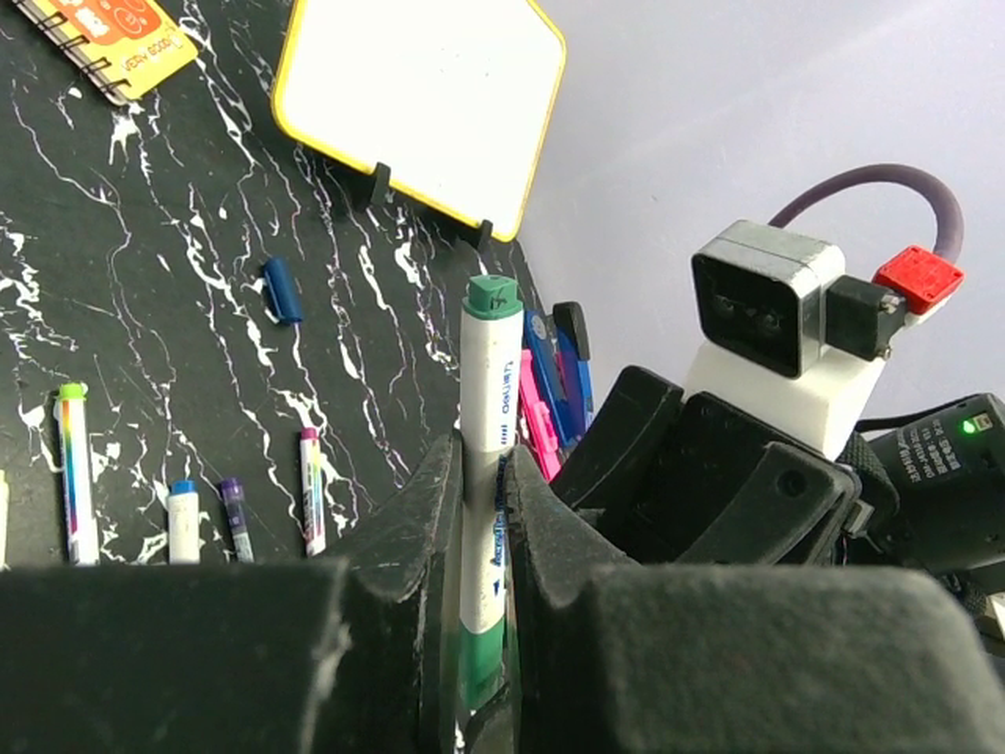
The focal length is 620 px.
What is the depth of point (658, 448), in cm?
21.2
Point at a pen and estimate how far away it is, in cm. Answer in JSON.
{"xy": [308, 435], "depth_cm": 36.3}
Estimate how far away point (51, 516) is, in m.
0.248
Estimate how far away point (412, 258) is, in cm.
52.5
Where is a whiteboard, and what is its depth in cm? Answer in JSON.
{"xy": [437, 90], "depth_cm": 49.2}
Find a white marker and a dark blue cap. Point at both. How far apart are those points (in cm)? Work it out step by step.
White marker: pixel (493, 310), depth ≈ 12.6 cm
Dark blue cap: pixel (280, 283), depth ≈ 38.0 cm
Difference in the image plane ≈ 13.9 cm
Depth difference = 38.0 - 12.6 = 25.4 cm
Distance = √(difference in the image plane² + depth difference²) = √(13.9² + 25.4²) = 29.0 cm
